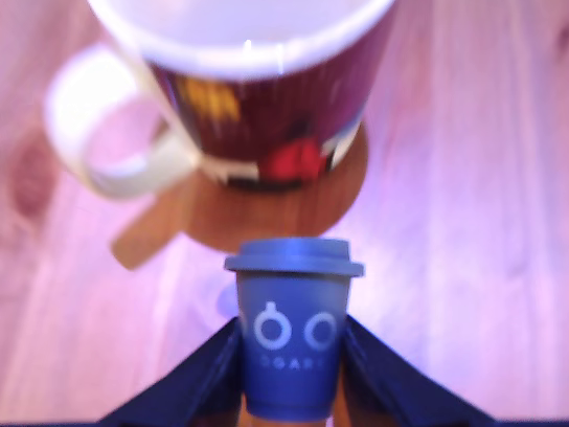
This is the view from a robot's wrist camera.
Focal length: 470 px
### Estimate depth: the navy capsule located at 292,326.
0.106 metres

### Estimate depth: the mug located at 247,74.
0.103 metres

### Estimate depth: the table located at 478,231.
0.171 metres

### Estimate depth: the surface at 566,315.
0.160 metres

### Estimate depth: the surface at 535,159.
0.180 metres

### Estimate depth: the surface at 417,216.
0.174 metres

